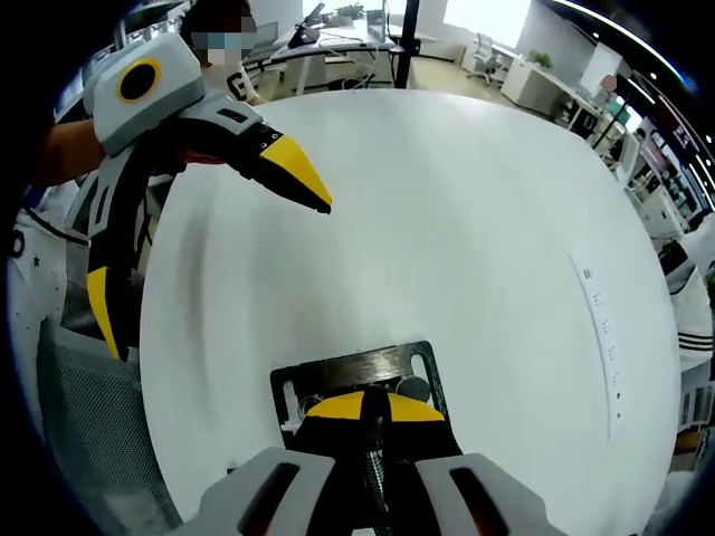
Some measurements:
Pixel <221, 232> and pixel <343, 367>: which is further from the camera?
The more distant is pixel <221, 232>.
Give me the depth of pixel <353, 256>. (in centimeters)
Its depth is about 22.5 cm.
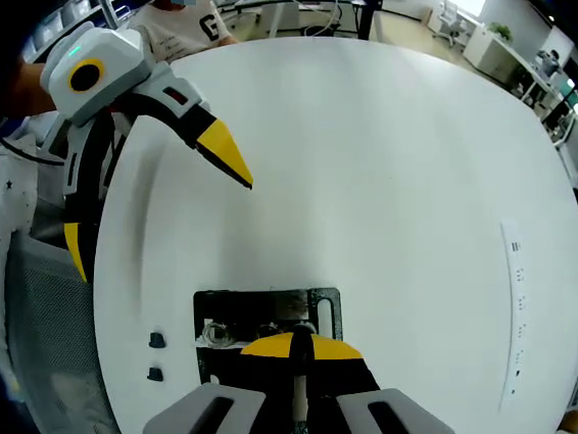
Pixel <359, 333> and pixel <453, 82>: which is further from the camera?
The more distant is pixel <453, 82>.
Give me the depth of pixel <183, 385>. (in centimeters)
Its depth is about 15.6 cm.
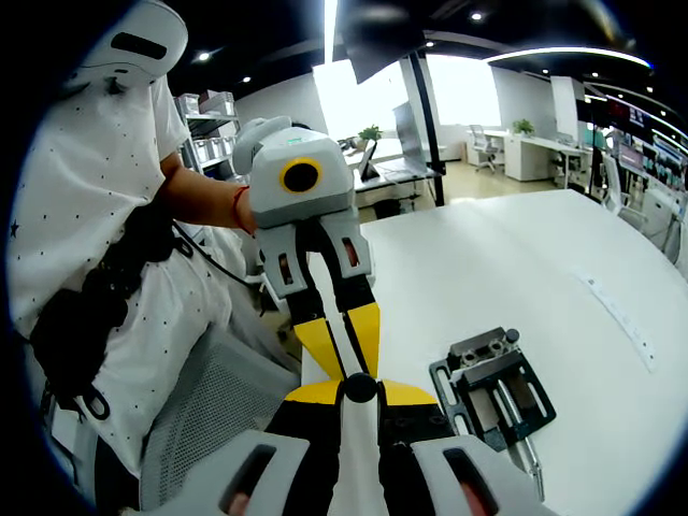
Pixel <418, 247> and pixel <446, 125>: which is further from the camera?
The more distant is pixel <446, 125>.
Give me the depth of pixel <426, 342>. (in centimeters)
Its depth is about 31.8 cm.
